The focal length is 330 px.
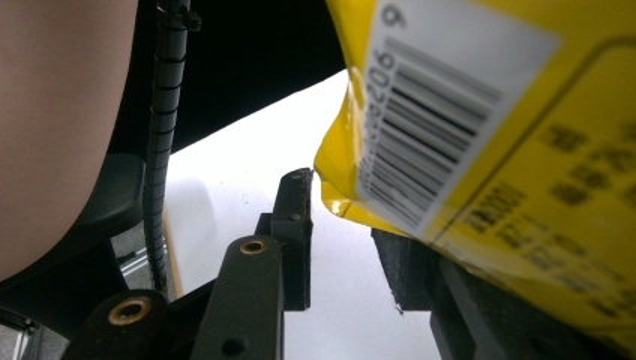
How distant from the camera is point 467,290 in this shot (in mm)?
61

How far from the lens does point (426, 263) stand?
7.9 centimetres

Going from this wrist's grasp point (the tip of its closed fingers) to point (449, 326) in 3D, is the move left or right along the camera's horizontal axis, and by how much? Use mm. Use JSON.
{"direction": "right", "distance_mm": 20}

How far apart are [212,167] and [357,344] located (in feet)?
0.738

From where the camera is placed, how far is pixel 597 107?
0.135ft

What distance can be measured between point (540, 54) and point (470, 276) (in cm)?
4.3

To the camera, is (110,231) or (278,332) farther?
(110,231)

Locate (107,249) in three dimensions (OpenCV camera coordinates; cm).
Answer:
(-17.6, 5.9, 27.1)

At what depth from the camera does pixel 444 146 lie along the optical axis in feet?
0.158

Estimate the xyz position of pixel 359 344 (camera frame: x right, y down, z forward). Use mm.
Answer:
(24, 95, 187)

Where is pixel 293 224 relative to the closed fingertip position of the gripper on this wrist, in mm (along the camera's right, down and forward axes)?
(-15, 5, -31)

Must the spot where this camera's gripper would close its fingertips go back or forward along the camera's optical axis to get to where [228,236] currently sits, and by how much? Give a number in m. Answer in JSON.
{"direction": "forward", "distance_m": 0.156}

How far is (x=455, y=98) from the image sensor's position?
4.2 cm

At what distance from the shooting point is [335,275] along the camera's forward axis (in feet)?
0.721

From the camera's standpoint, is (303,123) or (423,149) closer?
(423,149)

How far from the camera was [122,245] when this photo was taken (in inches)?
50.50

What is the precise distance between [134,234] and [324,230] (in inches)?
51.56

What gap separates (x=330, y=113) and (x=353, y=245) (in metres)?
0.163

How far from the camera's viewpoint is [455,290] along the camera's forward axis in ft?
0.213

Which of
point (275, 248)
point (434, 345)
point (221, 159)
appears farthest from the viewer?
point (221, 159)

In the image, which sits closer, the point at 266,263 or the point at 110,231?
the point at 266,263

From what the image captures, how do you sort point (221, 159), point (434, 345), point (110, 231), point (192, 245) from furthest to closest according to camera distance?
point (221, 159) → point (192, 245) → point (110, 231) → point (434, 345)

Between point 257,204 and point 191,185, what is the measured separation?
8.7cm

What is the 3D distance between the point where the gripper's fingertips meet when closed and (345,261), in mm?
123

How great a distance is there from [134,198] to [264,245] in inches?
7.68

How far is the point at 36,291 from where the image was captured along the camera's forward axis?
0.244 meters

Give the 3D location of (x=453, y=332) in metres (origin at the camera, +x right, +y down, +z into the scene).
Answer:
(0.029, 0.033, 0.070)
